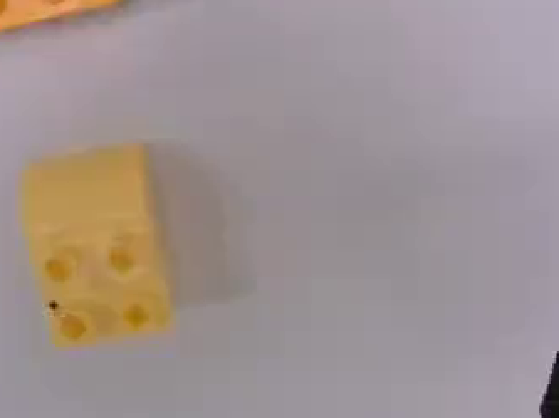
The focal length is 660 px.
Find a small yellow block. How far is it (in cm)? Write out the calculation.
Location: (99, 245)
Endpoints: (78, 153), (112, 338)
Size in the image = √((112 - 78)² + (338 - 153)²) = 188 px
Actual size ≈ 4.8 cm
Depth = focal length · actual size / size in the image = 660 · 4.8 / 188 = 16.9 cm
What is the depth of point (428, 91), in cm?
18.3
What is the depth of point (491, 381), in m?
0.204
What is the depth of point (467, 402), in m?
0.205
